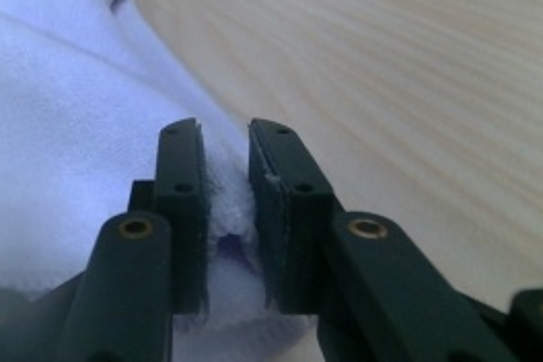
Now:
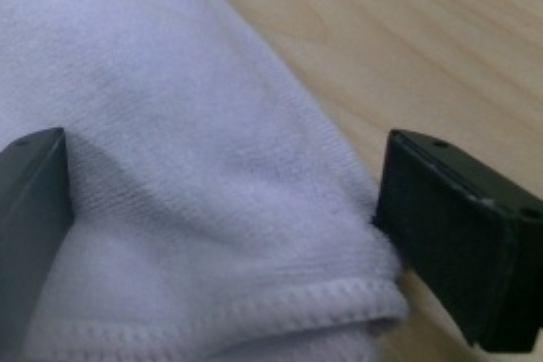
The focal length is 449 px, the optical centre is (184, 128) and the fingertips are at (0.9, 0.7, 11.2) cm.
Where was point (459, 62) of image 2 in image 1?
[386, 146]
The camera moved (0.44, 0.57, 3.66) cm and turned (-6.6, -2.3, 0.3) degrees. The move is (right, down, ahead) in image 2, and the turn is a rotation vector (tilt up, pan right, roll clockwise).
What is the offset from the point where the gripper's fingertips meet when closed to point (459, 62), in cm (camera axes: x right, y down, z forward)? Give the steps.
Match in image 1: (386, 146)
Lens distortion: small
Without the rotation = (386, 146) rotated by (6.6, 2.3, -0.3) degrees = (409, 93)
Disparity in x = 409 - 459 = -50 px
Pixels from centre = 409 - 184 = 225 px
Depth = (focal length · move right - pixels from centre · move ahead) / disparity = (449 · 0.44 - 225 · 3.66) / (-50) = (197.56 - 823.5) / (-50) = -625.94 / (-50) = 12.5 cm
Right of the camera = (x - centre x) · depth / focal length = (459 - 184) · 12.5 / 449 = 7.7 cm
Down from the camera = (y - centre y) · depth / focal length = (62 - 128) · 12.5 / 449 = -1.8 cm
From the fingertips = (right, down, depth) - fingertips = (7.7, -1.8, 12.5) - (0.9, 0.7, 11.2) = (6.8, -2.5, 1.3) cm
Between the fingers? no
